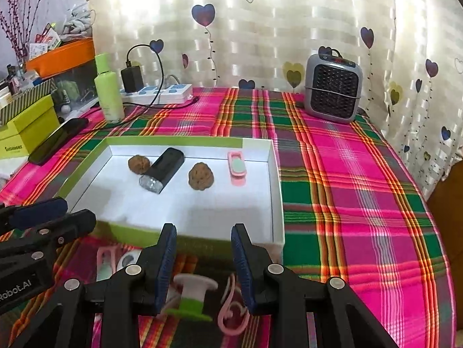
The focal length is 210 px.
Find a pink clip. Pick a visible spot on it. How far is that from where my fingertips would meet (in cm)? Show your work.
Where the fingertips would meet: at (203, 235), depth ≈ 12.9 cm
Pink clip: at (238, 171), depth ≈ 22.9 cm
Ahead = object depth - fingertip depth = 22.9 - 12.9 = 10.0 cm
Right of the fingertips ≈ 3.9 cm
Down from the fingertips ≈ -4.4 cm
Straight-line distance = √(ahead² + right² + down²) = √(10.0² + 3.9² + (-4.4)²) = 11.6 cm
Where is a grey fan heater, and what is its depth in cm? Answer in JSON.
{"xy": [334, 80], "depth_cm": 30.2}
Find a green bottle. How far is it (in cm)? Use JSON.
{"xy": [110, 99], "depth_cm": 38.1}
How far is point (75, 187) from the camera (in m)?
0.234
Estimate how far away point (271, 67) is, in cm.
49.5
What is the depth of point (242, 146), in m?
0.260
